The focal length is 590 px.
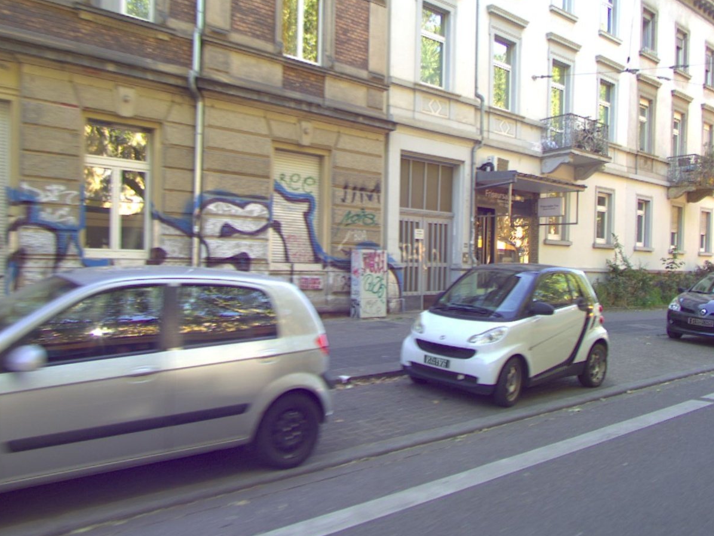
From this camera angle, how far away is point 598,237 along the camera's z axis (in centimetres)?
2033

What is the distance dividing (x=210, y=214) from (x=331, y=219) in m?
2.89

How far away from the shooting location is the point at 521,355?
6940mm

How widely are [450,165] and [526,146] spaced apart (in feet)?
10.1

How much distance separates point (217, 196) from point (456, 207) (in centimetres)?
711

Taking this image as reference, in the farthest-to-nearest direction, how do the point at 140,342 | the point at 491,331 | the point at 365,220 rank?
the point at 365,220 > the point at 491,331 > the point at 140,342

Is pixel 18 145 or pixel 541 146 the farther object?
pixel 541 146

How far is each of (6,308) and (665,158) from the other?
80.5ft

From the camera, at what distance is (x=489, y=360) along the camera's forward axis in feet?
21.8

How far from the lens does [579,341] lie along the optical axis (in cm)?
771

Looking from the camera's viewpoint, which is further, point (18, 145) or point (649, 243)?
point (649, 243)

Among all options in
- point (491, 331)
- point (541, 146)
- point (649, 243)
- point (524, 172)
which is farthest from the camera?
point (649, 243)

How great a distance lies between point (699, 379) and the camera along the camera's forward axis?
8.75m

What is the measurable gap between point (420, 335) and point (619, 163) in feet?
54.4

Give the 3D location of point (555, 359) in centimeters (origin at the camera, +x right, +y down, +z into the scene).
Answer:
(239, 107, 735)

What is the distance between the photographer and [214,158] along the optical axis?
1082cm

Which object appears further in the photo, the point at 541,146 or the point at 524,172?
the point at 541,146

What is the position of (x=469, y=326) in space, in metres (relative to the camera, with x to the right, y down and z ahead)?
(1.29, 0.64, 6.93)

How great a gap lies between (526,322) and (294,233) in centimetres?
652

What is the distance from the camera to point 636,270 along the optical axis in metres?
20.1

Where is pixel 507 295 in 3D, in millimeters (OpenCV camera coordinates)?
(2116, 368, 8526)

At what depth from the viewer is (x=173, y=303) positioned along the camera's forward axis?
13.2 feet

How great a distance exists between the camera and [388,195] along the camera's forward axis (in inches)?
546
